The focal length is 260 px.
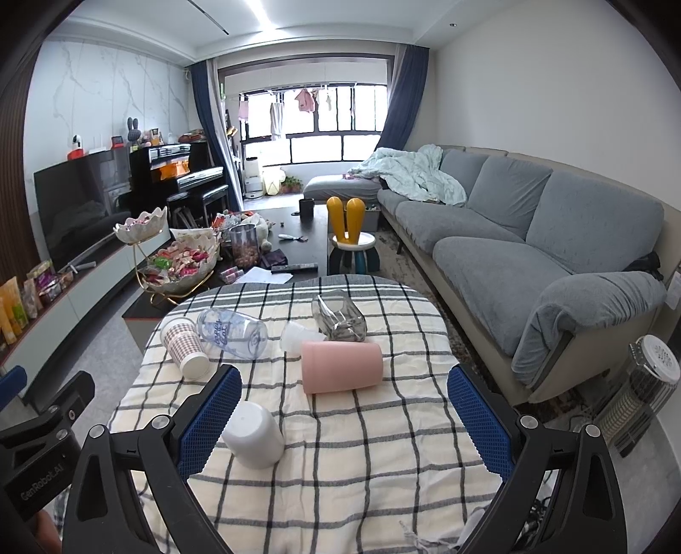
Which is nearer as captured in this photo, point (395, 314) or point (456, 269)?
point (395, 314)

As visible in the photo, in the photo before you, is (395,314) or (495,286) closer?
(395,314)

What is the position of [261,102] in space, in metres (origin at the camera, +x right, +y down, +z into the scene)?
(-1.383, -3.174, 3.357)

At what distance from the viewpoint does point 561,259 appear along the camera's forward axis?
889mm

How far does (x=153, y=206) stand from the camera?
1.886 m

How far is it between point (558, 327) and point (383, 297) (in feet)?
1.329

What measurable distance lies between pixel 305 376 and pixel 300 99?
13.569 feet

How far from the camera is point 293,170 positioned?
4.339 m

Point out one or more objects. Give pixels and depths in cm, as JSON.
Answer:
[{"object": "pink cup", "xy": [340, 366], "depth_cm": 32.2}, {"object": "white cup", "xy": [253, 434], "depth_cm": 22.6}]

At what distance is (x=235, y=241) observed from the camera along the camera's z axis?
844 mm

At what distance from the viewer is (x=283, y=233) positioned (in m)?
1.204

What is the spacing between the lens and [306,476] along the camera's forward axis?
0.242 meters

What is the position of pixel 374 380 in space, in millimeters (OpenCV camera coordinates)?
(40, 115, 334)

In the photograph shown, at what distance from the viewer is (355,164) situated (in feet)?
14.300

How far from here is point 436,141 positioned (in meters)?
2.882

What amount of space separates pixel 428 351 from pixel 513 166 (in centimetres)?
161.0

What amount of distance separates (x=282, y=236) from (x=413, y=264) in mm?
998
